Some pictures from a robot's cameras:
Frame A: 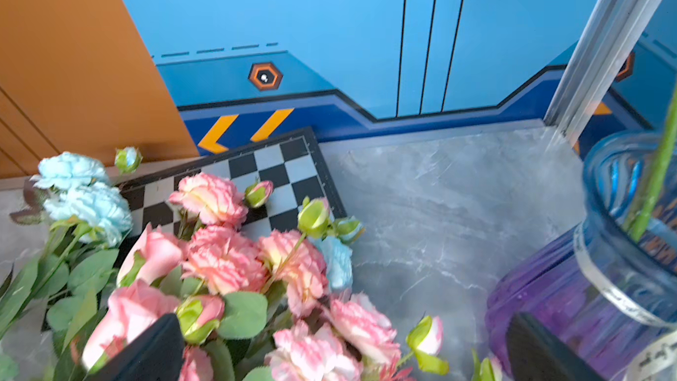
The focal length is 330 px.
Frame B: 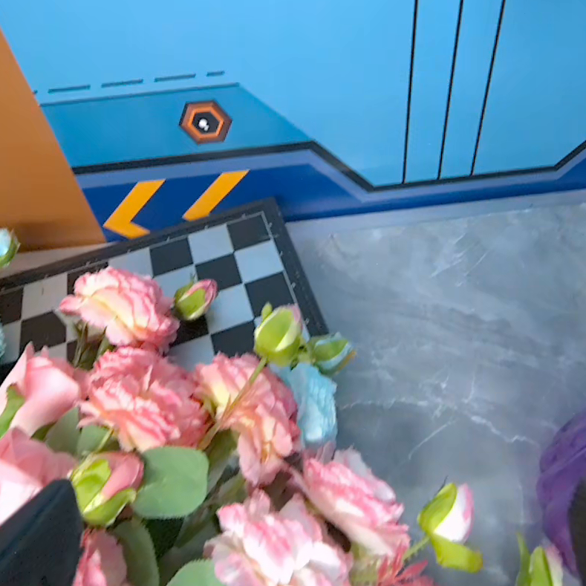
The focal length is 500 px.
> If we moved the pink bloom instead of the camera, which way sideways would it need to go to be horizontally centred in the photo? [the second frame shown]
Right.
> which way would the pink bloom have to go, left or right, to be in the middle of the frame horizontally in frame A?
Right.
